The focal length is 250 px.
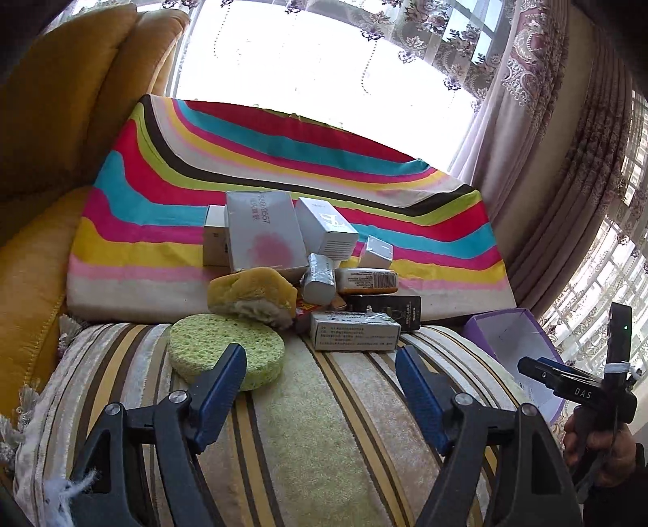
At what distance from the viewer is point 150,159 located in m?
0.314

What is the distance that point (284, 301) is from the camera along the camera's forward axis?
18.0 centimetres

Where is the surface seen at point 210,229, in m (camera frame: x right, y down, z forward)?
(-0.109, -0.051, 0.231)

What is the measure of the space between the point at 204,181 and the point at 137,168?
144mm

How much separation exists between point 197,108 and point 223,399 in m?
0.706

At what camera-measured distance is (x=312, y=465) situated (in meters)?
0.100

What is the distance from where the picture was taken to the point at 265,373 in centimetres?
13.2

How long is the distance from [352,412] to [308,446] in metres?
0.037

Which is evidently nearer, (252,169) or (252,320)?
(252,320)

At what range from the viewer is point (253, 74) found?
20.35 inches

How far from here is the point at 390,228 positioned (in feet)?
1.641

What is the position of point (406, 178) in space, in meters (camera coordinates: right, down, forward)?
(0.284, -0.334, 0.739)

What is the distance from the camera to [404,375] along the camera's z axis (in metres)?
0.100

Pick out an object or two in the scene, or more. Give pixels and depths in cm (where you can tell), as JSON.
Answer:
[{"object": "white underside", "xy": [262, 311], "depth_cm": 17.3}, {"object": "pink blotch", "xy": [273, 252], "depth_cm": 20.5}, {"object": "white tilted box", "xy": [326, 227], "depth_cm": 23.9}, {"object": "striped plush cushion", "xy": [308, 426], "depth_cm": 12.1}, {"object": "orange-and-white barcode carton", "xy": [367, 281], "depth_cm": 25.1}, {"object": "black carton", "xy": [389, 310]}]

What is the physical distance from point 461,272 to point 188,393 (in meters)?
0.529

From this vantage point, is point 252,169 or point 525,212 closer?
point 252,169

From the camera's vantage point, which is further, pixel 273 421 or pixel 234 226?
pixel 234 226

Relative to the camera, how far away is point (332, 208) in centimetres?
28.7
